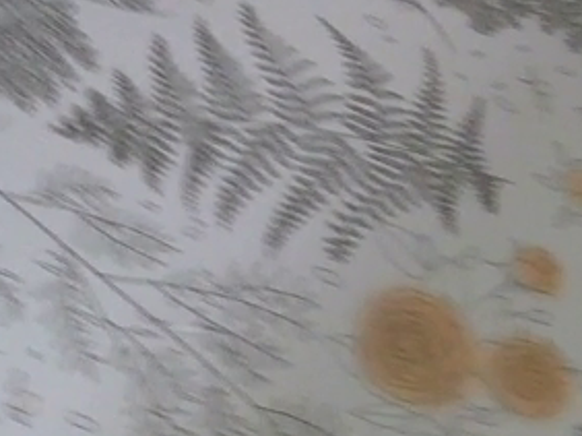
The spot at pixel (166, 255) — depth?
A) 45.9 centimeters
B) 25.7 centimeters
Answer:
B) 25.7 centimeters
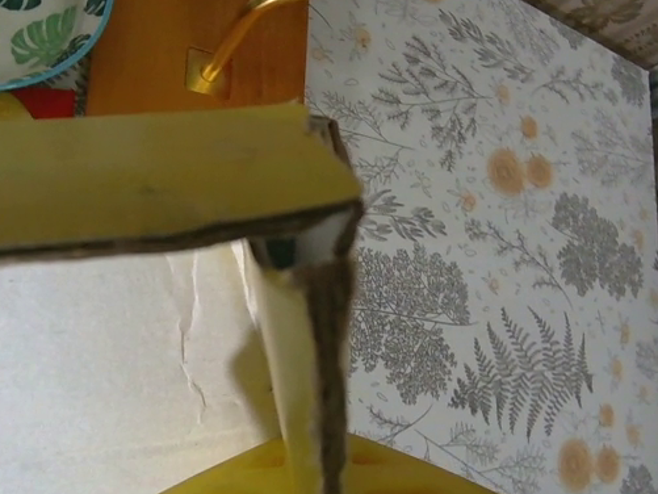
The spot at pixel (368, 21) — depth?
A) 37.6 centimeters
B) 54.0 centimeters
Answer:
A) 37.6 centimeters
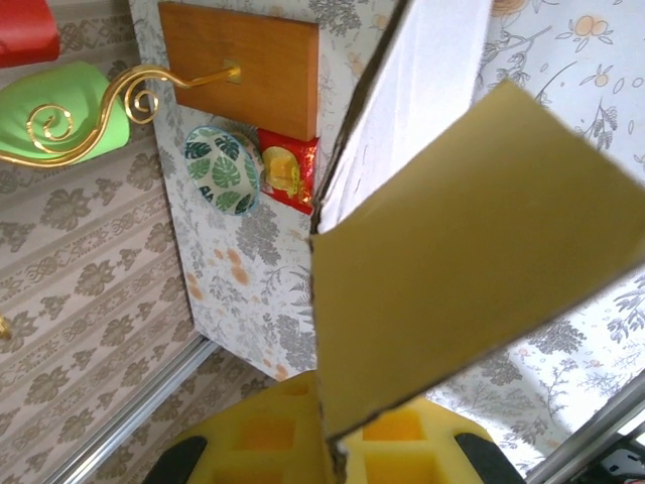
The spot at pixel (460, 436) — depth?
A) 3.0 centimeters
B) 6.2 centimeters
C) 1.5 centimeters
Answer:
B) 6.2 centimeters
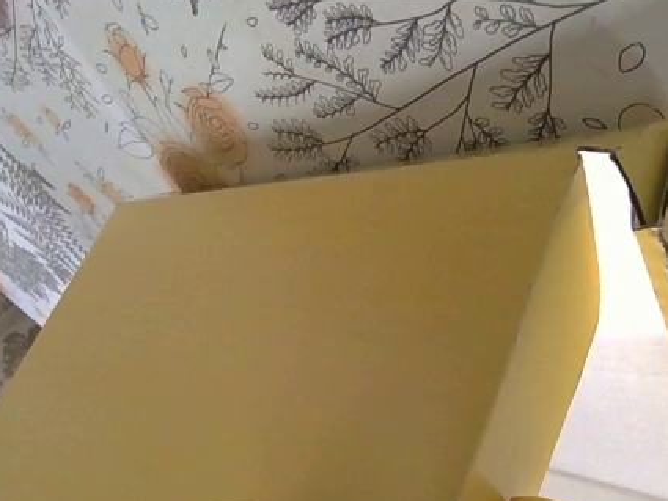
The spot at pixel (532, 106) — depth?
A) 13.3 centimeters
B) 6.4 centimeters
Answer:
A) 13.3 centimeters
